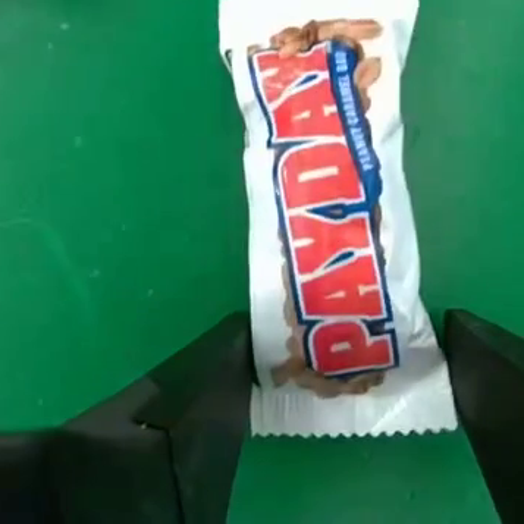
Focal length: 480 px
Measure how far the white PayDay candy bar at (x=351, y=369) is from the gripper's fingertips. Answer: Roughly 13 mm
